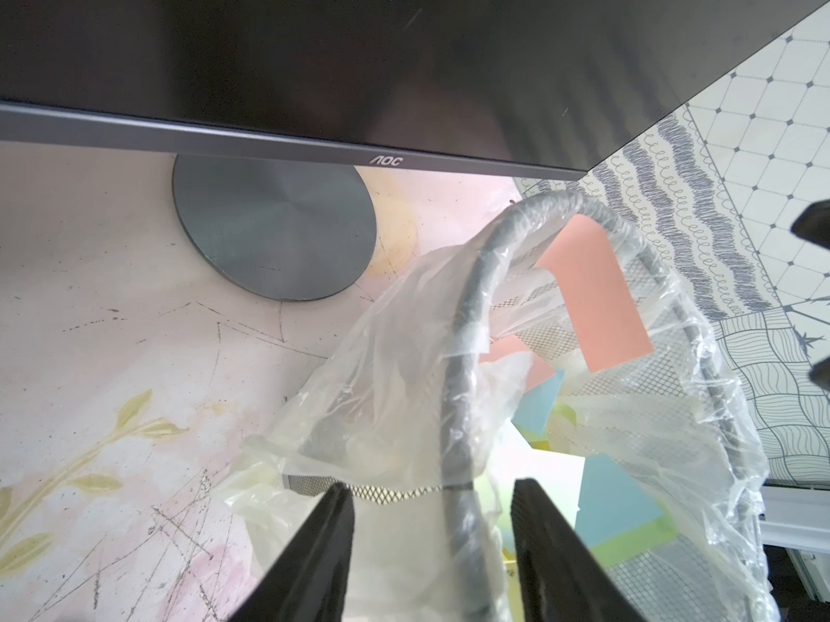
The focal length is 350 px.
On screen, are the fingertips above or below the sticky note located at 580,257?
below
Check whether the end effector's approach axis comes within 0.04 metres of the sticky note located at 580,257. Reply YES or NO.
NO
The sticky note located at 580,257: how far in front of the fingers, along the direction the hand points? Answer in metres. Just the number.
0.139
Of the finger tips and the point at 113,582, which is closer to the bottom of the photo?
the point at 113,582
